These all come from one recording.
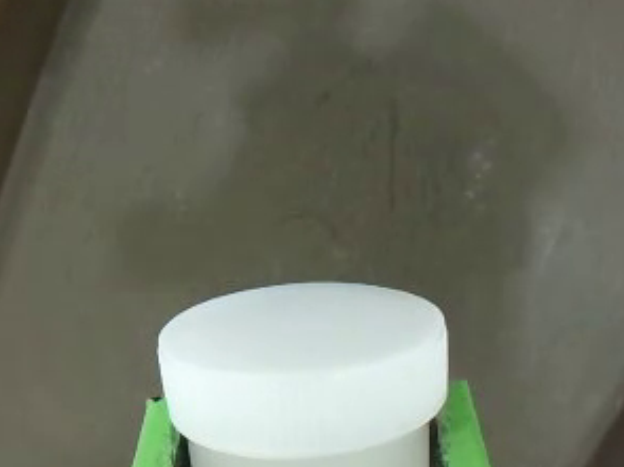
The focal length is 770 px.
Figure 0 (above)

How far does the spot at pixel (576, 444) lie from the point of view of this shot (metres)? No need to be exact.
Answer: 0.28 m
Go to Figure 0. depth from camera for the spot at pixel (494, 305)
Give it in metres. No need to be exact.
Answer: 0.27 m
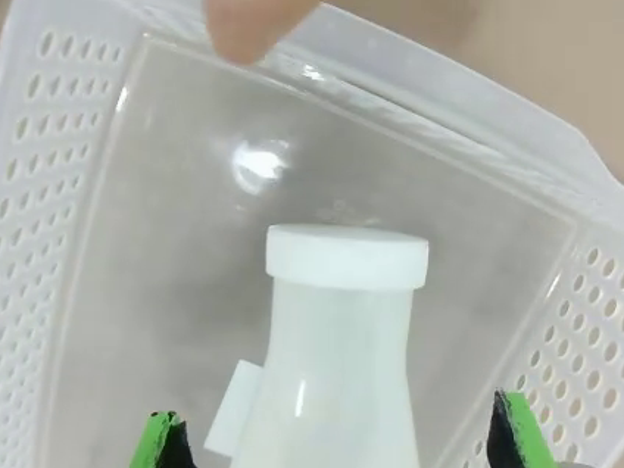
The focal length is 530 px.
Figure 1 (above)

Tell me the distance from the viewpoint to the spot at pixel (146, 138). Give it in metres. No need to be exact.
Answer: 0.19 m
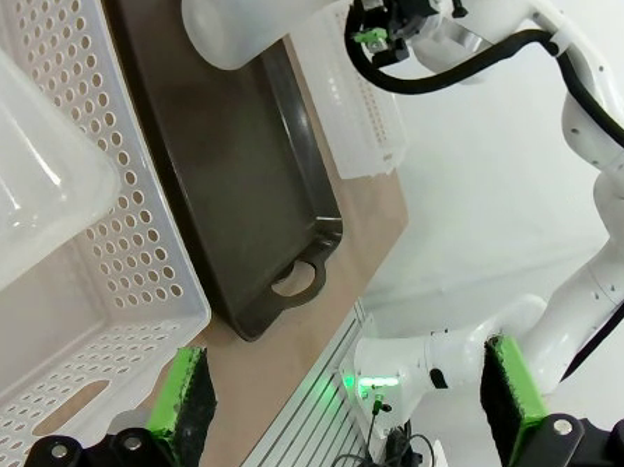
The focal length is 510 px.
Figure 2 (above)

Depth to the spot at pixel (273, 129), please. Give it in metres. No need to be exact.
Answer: 0.58 m
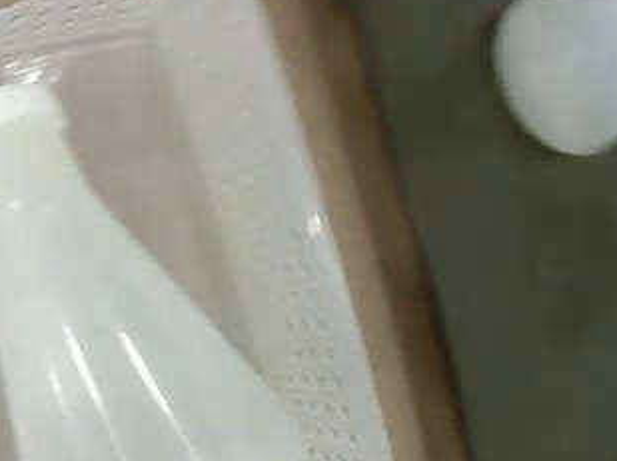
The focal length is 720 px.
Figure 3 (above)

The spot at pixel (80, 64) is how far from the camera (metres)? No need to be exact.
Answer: 0.30 m
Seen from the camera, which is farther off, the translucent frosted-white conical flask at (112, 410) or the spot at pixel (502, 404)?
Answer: the spot at pixel (502, 404)
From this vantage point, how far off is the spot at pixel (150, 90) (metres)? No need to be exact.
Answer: 0.32 m
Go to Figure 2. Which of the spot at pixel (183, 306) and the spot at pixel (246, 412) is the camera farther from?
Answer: the spot at pixel (246, 412)
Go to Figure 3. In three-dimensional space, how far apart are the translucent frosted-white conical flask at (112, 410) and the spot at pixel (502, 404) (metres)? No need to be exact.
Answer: 0.25 m
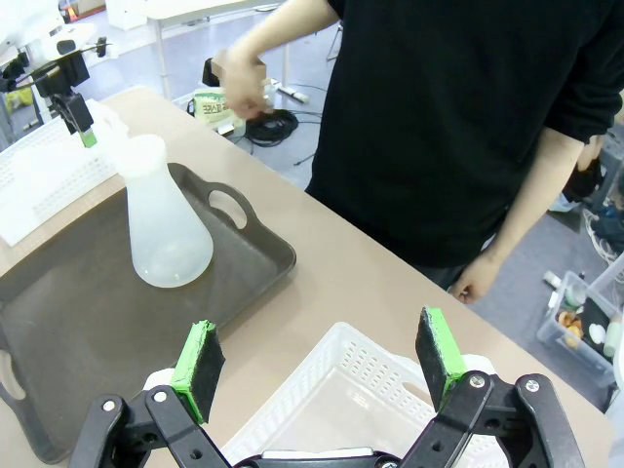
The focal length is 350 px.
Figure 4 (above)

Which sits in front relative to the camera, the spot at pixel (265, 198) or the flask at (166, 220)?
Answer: the flask at (166, 220)
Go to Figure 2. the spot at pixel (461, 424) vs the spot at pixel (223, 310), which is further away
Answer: the spot at pixel (461, 424)
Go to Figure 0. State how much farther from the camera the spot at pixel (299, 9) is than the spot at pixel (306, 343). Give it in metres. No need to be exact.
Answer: 0.12 m
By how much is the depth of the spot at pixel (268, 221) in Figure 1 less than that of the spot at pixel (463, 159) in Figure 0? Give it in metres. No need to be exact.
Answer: 0.06 m
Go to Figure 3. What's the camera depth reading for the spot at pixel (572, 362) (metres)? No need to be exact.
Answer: 0.43 m
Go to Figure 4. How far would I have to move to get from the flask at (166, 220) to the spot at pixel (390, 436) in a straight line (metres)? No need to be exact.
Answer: 0.31 m
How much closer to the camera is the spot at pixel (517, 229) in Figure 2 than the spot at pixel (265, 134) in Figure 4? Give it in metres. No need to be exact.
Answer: 0.28 m
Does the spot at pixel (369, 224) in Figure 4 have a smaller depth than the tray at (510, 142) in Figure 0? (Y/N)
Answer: N
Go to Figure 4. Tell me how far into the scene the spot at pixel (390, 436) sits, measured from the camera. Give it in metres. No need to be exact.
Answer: 0.31 m
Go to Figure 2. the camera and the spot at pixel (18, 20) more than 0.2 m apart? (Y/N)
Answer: Y
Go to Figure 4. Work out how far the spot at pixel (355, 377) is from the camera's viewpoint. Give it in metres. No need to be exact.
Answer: 0.34 m
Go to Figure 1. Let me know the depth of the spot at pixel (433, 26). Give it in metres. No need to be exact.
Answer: 0.18 m
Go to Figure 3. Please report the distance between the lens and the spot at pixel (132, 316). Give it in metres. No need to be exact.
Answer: 0.23 m
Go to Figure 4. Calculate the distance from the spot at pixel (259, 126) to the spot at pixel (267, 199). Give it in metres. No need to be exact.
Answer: 1.76 m
